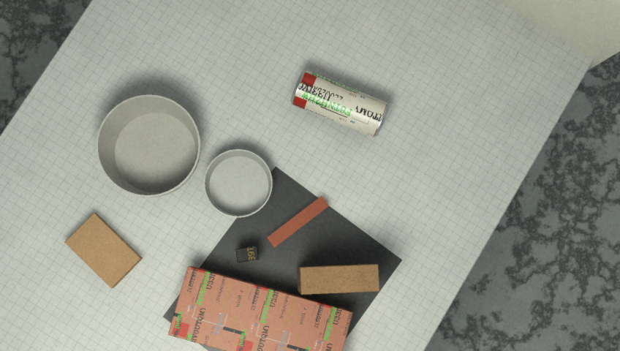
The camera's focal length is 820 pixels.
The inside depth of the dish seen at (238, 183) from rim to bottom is 1.3 inches.
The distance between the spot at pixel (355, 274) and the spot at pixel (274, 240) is 6.4 inches.
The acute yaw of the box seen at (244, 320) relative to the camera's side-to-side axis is 16°.
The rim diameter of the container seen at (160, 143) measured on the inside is 5.3 inches.
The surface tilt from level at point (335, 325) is 0°.
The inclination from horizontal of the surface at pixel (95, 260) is 0°.
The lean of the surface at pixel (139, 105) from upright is 8°.
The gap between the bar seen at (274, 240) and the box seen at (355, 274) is 1.6 inches.
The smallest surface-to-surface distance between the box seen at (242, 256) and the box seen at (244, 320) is 0.9 inches.
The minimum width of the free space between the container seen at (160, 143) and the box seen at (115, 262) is 2.1 inches.
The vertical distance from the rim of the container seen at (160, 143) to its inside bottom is 2.7 inches.
